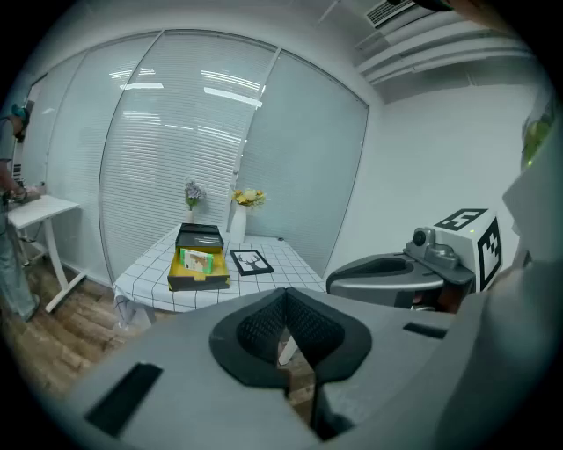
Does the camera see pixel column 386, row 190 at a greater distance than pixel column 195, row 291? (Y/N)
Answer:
Y
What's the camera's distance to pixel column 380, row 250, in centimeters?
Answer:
~91.0 cm
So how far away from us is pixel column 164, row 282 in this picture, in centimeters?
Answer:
~31.7 cm
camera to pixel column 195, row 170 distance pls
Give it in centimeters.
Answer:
~76.2 cm
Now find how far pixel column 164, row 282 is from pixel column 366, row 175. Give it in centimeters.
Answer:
~155.6 cm
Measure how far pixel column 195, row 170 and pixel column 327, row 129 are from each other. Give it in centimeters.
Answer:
~110.5 cm
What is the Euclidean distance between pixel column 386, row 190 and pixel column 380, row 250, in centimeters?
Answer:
~49.4 cm
